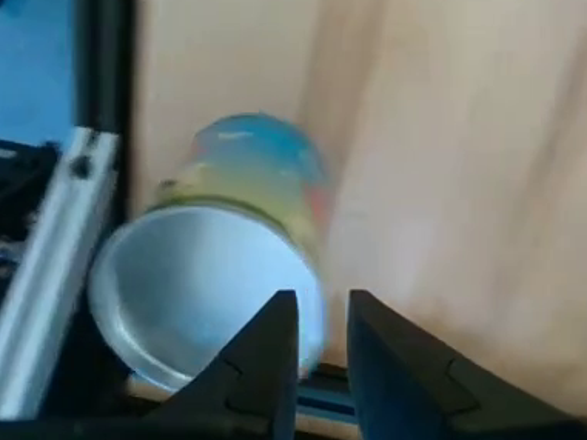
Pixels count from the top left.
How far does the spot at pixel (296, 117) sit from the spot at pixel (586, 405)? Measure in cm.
21.3 cm

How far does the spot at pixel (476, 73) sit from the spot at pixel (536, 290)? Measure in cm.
10.8 cm

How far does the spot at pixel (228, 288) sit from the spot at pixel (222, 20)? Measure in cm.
11.9 cm

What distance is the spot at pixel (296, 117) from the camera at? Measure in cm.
21.5 cm

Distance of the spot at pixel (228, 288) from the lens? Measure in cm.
13.7 cm

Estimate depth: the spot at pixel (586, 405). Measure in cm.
26.4 cm

